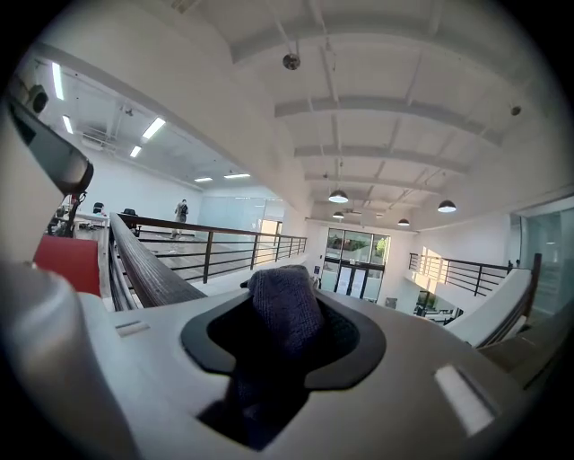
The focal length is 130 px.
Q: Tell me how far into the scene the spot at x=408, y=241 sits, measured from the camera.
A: Around 556.7 centimeters.
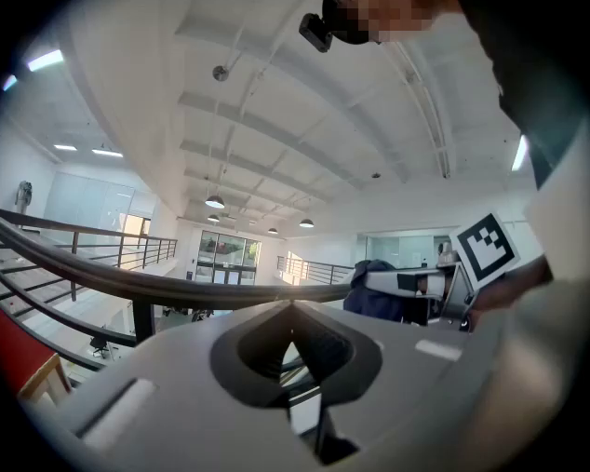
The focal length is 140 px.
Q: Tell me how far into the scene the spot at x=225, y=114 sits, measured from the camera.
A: Around 209.2 centimeters.
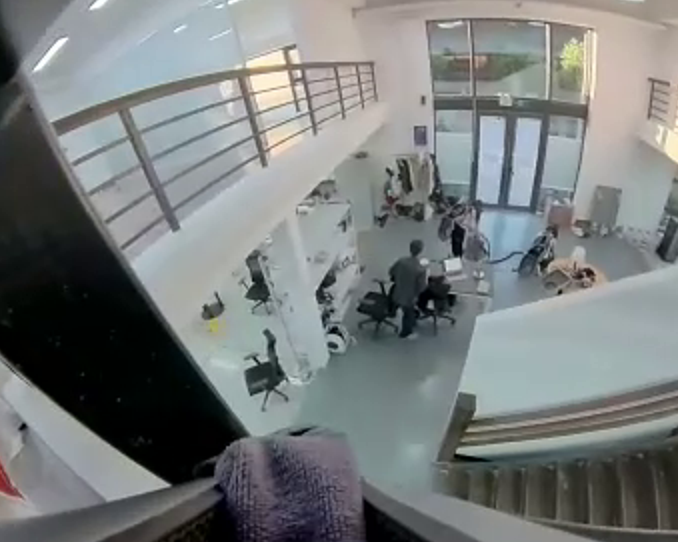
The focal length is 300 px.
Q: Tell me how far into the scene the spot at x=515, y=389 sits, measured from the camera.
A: Around 193.6 centimeters.
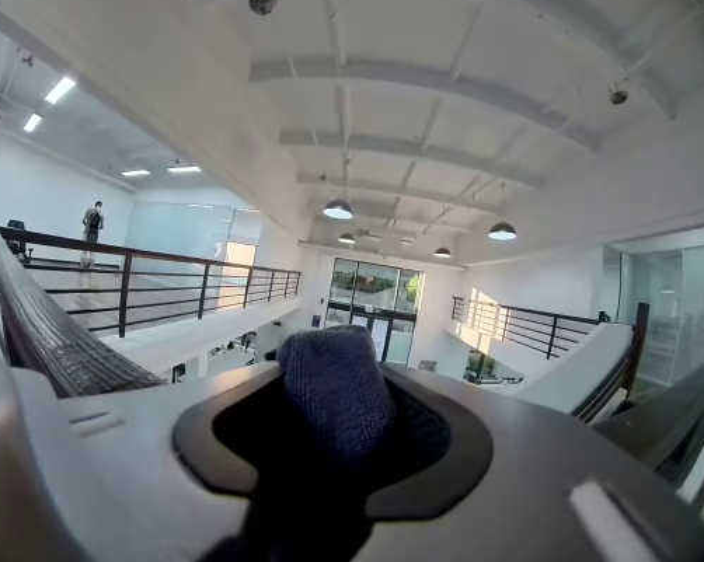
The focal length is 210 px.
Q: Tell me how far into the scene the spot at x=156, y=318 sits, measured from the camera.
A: Around 176.8 centimeters.
